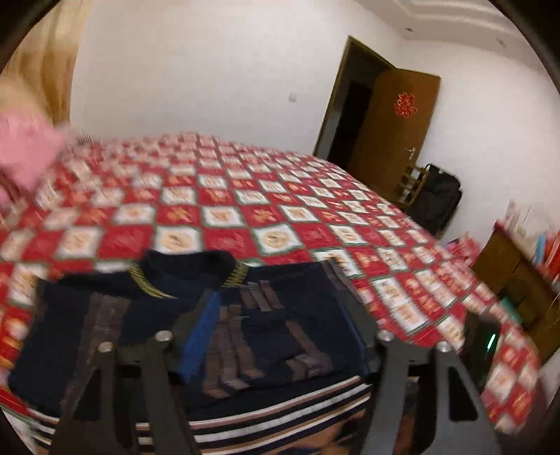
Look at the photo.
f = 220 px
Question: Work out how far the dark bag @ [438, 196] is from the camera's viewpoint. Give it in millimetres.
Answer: Estimated at 1655 millimetres.

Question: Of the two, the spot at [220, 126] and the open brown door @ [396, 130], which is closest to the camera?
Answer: Closer: the spot at [220, 126]

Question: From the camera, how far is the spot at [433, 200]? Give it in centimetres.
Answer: It's 170.2 centimetres away.

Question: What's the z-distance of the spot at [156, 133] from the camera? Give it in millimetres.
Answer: Depth: 1479 millimetres.

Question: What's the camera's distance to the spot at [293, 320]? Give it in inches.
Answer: The spot at [293, 320] sits about 10.5 inches away.

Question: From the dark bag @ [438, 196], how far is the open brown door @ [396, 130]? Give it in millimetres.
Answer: 993 millimetres or so.

